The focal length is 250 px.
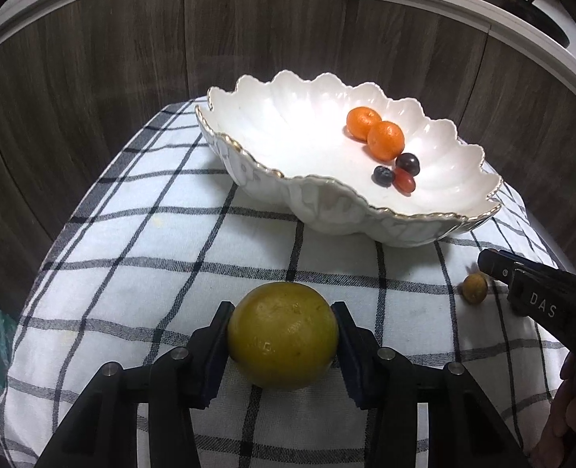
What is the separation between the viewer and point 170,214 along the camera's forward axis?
0.18 m

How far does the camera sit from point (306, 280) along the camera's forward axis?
0.15m

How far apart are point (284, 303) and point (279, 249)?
0.08 m

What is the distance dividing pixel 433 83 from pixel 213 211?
1.860 feet

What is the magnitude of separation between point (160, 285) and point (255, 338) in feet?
0.30

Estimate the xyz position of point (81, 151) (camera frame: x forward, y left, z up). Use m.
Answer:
(0.314, 0.380, 0.160)

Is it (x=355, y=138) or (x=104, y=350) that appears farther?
(x=355, y=138)

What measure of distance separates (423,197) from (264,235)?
162 mm

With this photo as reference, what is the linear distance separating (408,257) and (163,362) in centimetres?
17.5

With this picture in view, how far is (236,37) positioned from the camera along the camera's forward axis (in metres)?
0.38

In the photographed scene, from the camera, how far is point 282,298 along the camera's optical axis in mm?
89

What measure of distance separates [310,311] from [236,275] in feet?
0.25

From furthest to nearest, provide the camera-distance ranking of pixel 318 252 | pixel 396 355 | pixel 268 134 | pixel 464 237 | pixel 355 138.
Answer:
pixel 355 138 > pixel 268 134 > pixel 464 237 > pixel 318 252 > pixel 396 355

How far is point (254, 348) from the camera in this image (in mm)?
79

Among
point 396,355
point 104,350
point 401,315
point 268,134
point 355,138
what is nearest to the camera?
point 396,355

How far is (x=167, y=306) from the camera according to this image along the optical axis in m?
0.13

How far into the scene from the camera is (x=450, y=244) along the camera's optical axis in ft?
0.62

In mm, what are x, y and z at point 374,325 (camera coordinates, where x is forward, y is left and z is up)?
(135, -53, -55)

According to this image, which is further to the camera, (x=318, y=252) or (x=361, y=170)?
(x=361, y=170)

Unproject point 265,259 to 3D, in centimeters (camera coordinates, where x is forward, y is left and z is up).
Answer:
(16.2, 1.5, -1.7)

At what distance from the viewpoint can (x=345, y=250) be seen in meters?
0.17

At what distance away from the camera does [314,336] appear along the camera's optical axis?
0.270ft

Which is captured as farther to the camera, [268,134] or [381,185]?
[268,134]
